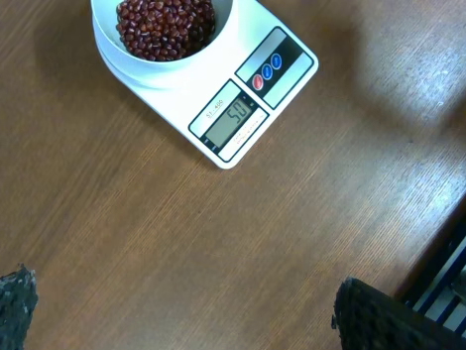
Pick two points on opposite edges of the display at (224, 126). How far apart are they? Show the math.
Physical size ≈ 5.2 cm
Edge pixels: (212, 141), (246, 103)
Apparent size = √((246 − 212)² + (141 − 103)²) = 51 px
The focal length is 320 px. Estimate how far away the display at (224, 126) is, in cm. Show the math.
Depth = focal length × physical size ÷ apparent size = 320 × 5.2 ÷ 51 = 32.6 cm
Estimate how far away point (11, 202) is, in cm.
34.7
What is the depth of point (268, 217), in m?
0.342
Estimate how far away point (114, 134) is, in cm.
34.8
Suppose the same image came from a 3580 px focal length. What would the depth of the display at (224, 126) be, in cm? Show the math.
Depth = focal length × physical size ÷ apparent size = 3580 × 5.2 ÷ 51 = 365.0 cm
